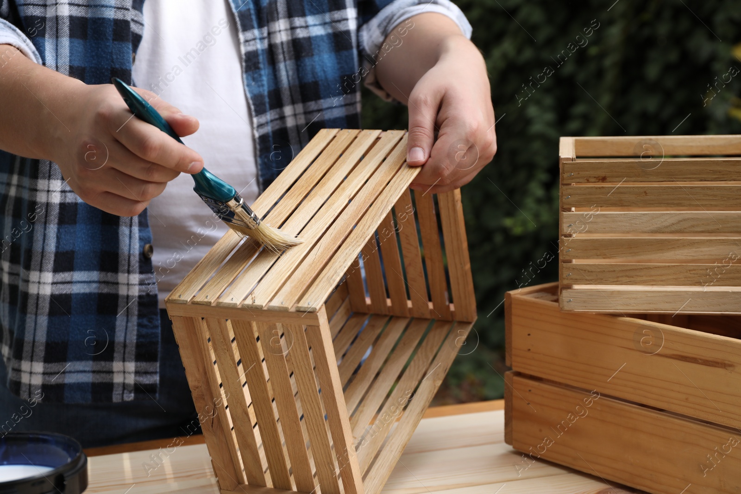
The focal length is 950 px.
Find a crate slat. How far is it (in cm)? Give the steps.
Pixel: (326, 219)
Endpoints: (255, 308), (402, 133)
Size in the image = √((402 − 255)² + (308 − 133)²) = 229 px
Actual size ≈ 20.5 cm
Distance from the camera = focal length × actual size ÷ size in the image = 950 × 20.5 ÷ 229 = 85.0 cm
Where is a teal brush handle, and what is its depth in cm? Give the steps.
Pixel: (157, 120)
Endpoints: (114, 77), (227, 201)
Size in the image = √((227 − 114)² + (201 − 77)²) = 168 px
Actual size ≈ 13.8 cm
Distance from the camera = focal length × actual size ÷ size in the image = 950 × 13.8 ÷ 168 = 78.0 cm
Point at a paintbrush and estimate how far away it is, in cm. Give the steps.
Pixel: (213, 184)
Endpoints: (112, 80), (278, 252)
Size in the image = √((278 − 112)² + (252 − 80)²) = 239 px
Actual size ≈ 20.0 cm
Distance from the camera = focal length × actual size ÷ size in the image = 950 × 20.0 ÷ 239 = 79.5 cm
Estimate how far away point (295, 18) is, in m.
1.073
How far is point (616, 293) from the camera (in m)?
0.860
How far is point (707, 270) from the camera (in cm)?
85.0
